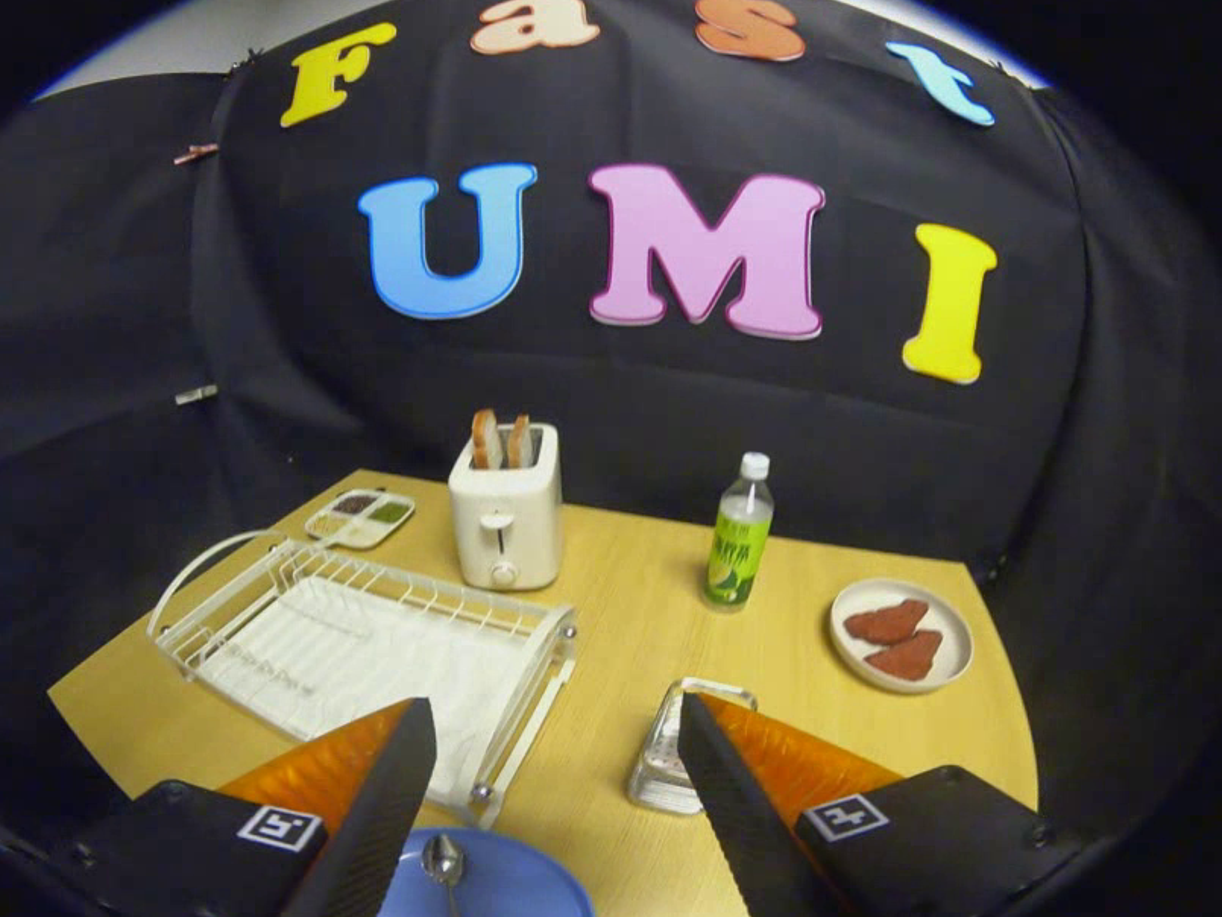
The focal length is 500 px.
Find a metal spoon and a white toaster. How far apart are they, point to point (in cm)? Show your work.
Metal spoon: at (442, 857), depth ≈ 27.3 cm
White toaster: at (503, 500), depth ≈ 53.4 cm
Gap in the image plane ≈ 30.8 cm
Depth gap = 53.4 − 27.3 = 26.1 cm
Straight-line distance = √(gap in the image plane² + depth gap²) = √(30.8² + 26.1²) = 40.4 cm
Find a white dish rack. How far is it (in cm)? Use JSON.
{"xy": [334, 633], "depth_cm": 51.4}
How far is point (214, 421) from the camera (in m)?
0.92
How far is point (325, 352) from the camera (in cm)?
85.2
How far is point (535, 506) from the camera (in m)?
0.54
